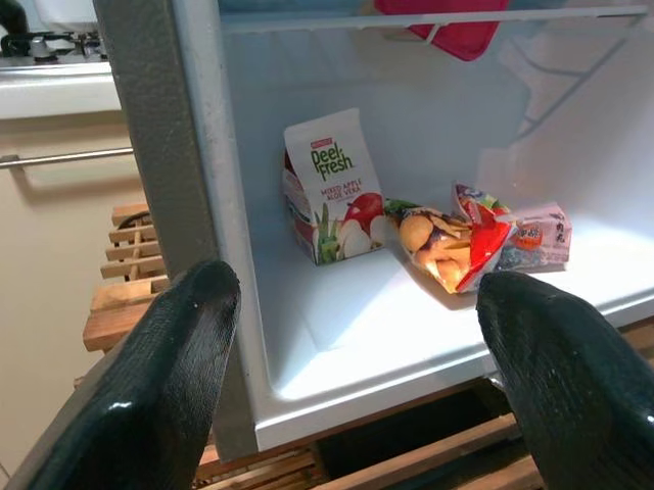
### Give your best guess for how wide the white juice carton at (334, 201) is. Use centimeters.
7.9 centimeters

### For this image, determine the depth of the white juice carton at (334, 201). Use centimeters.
34.2 centimeters

